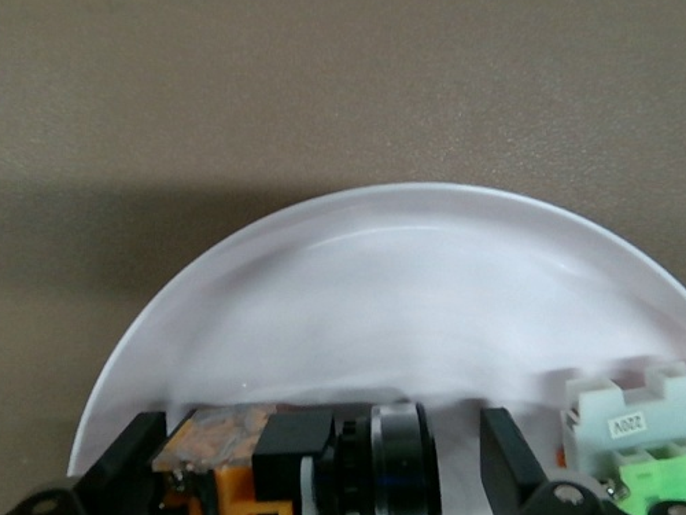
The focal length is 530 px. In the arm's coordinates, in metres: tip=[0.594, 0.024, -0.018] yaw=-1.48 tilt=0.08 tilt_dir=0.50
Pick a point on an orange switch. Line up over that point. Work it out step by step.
Orange switch: at (294, 470)
Going straight down, the gripper lands at: (323, 419)
Error right in the image ≈ -0.002 m
Error up in the image ≈ 0.007 m (measured parallel to the ground, though from here the point appears below the landing spot)
Image right, in the arm's axes = (cos(yaw), sin(yaw)) = (cos(-1.48), sin(-1.48)) = (0.091, -0.996)
Image up, in the arm's axes = (-sin(yaw), cos(yaw)) = (0.996, 0.091)
Move = error right × image right + error up × image up = -0.002 × (0.091, -0.996) + 0.007 × (0.996, 0.091) = (0.007, 0.003) m
Goal = tip + move = (0.594, 0.024) + (0.007, 0.003) = (0.601, 0.027) m
Length of the move = √(0.007² + 0.003²) = 0.008 m
Lined up before moving (within 0.02 m)? 0.008 < 0.02, so yes
